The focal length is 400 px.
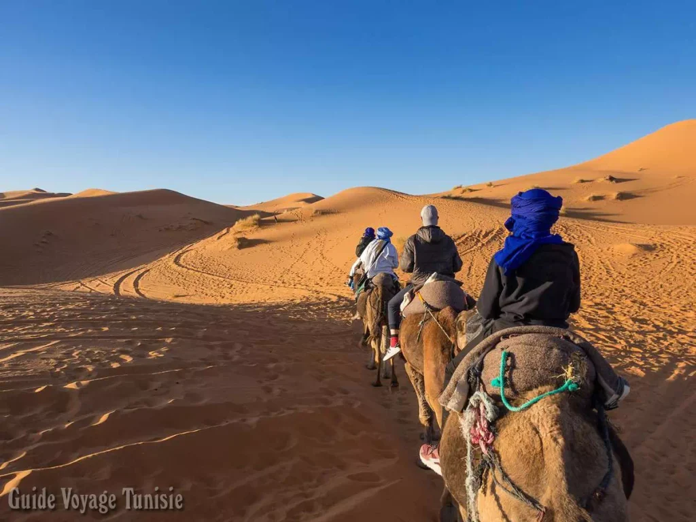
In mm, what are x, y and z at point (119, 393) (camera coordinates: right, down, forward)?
(-2615, 1524, 4590)

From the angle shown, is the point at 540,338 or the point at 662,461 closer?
the point at 540,338

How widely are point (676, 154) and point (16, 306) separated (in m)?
69.8

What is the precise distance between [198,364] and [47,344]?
2269 mm

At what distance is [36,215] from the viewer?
34.0 metres

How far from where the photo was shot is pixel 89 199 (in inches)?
1661

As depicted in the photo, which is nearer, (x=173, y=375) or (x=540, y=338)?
(x=540, y=338)

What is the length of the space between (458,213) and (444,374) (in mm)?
22255

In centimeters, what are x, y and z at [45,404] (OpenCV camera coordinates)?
(-316, 151, 419)

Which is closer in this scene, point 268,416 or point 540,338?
point 540,338

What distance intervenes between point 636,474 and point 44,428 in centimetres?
623

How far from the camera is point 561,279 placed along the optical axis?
97.7 inches

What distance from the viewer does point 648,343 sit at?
8656mm

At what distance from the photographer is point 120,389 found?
467 cm

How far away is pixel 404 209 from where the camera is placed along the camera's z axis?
29.5m

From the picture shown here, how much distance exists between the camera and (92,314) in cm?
795

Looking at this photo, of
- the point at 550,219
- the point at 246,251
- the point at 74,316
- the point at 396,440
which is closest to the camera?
the point at 550,219

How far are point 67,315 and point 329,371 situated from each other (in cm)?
520

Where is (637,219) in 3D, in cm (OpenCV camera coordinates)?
(1867, -269, 2578)

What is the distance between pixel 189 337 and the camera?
7152mm

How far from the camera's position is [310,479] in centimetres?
393

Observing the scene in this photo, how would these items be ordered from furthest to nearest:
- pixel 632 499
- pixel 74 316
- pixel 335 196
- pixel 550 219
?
pixel 335 196 > pixel 74 316 > pixel 632 499 > pixel 550 219

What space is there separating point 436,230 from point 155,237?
108 ft
